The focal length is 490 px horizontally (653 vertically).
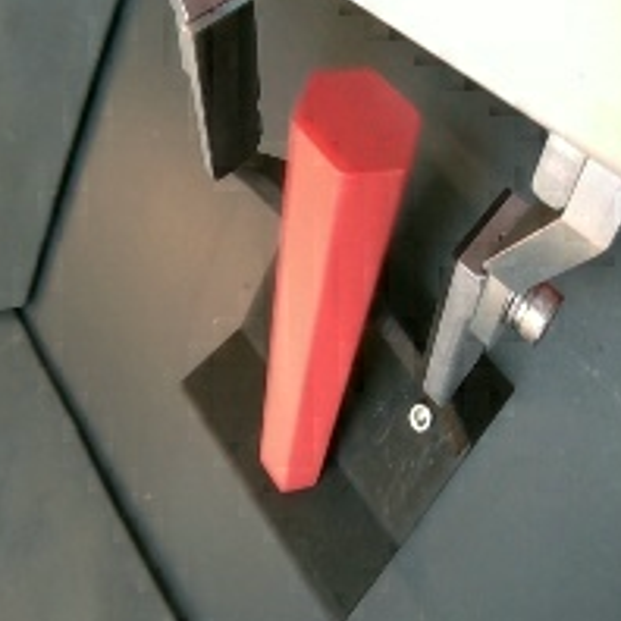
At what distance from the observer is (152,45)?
30.4cm

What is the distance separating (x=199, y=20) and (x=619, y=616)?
220 mm

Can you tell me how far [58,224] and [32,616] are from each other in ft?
0.674

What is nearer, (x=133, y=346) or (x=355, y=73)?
(x=355, y=73)

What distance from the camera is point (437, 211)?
0.716 feet

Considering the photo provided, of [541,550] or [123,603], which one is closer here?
[541,550]

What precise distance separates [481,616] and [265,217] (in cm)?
18.1

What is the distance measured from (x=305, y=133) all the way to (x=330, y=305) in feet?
0.132

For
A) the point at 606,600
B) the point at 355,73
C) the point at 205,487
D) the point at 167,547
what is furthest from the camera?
the point at 167,547

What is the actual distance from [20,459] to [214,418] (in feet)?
0.633

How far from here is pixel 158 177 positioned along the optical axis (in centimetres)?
30.6

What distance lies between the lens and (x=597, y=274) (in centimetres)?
18.7

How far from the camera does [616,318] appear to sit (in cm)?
18.5

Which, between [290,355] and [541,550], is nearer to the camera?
[290,355]

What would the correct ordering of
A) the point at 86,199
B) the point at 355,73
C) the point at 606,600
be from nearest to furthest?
the point at 355,73 < the point at 606,600 < the point at 86,199

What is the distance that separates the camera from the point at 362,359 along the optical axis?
233mm

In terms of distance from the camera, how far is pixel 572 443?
194 mm

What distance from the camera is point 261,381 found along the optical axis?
0.258 m

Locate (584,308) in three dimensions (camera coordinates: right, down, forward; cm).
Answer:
(10.6, 0.0, 19.0)

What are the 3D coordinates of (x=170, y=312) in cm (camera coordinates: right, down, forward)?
(-8.8, 0.1, 30.7)

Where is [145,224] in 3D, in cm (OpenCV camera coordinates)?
(-10.6, -4.1, 31.4)

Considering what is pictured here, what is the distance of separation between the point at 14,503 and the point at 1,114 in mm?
200

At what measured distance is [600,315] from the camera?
0.615 feet
